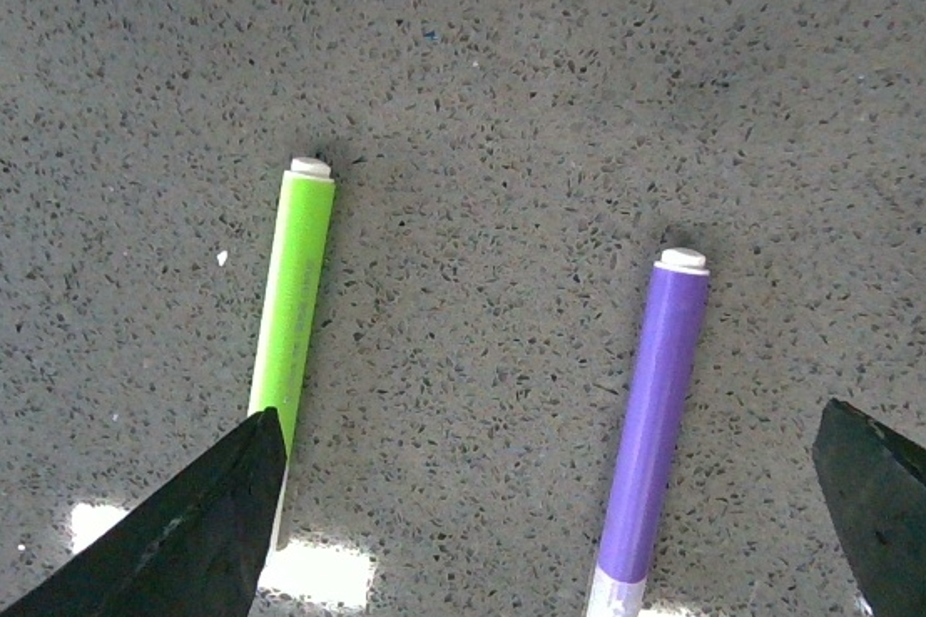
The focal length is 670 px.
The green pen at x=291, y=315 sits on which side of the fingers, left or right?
left
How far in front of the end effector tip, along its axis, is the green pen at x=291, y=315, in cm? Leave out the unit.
9.0
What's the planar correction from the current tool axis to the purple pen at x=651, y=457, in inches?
1.6 right, 2.6 down
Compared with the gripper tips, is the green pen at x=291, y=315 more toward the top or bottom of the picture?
top
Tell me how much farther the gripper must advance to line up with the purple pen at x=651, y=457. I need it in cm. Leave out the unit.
6.3
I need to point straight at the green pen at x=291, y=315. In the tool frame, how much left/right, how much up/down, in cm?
6.4 left, 3.5 down
